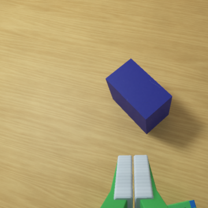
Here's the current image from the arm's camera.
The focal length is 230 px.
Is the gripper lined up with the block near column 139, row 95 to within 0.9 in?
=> Yes
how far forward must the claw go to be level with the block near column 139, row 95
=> 17 cm
